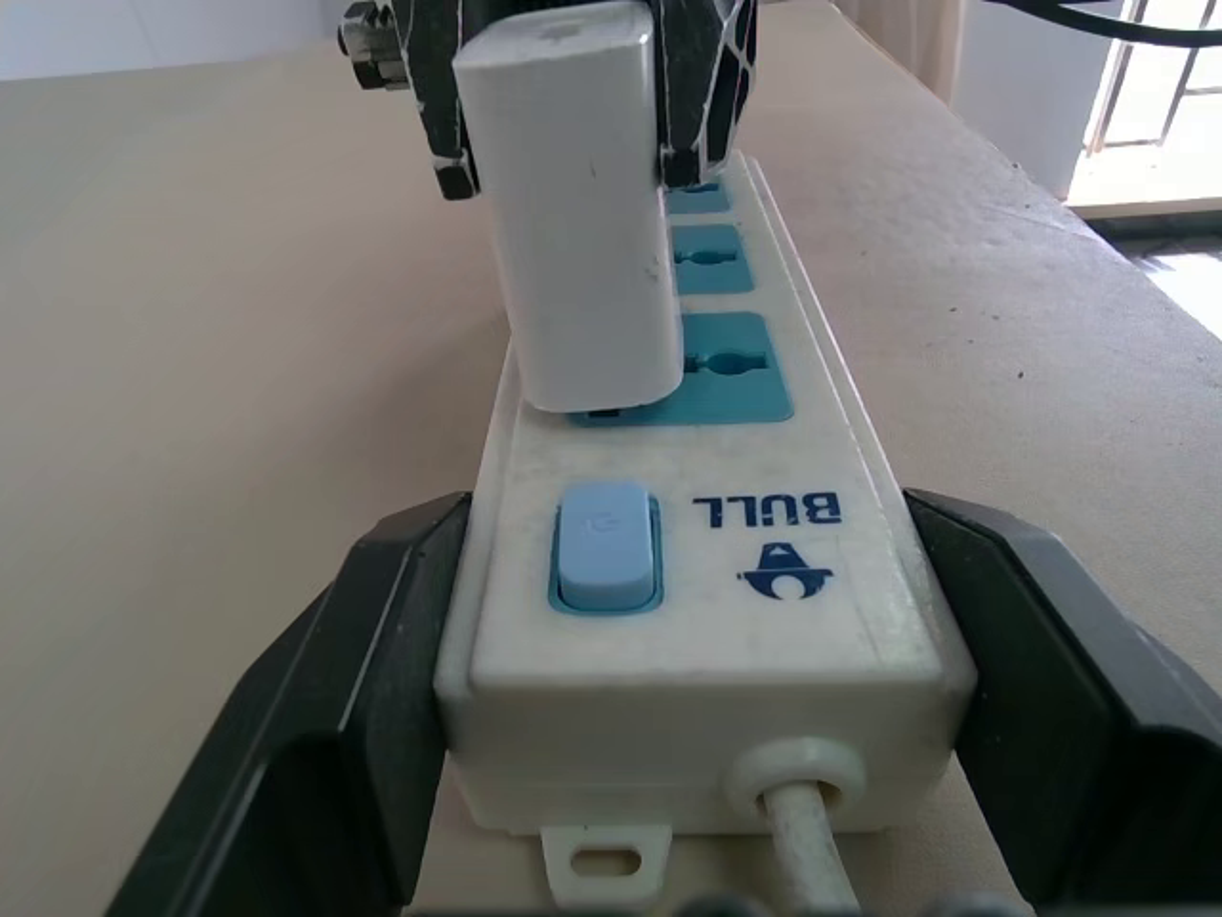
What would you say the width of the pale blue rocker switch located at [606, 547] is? Just about 1.2 cm.
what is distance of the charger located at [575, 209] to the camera Somewhere near 8.8 cm.
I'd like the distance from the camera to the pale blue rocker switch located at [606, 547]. About 8.5 cm from the camera.
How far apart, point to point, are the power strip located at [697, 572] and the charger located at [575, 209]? 4.4 cm or so.
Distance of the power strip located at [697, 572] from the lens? 8.6 cm, roughly.
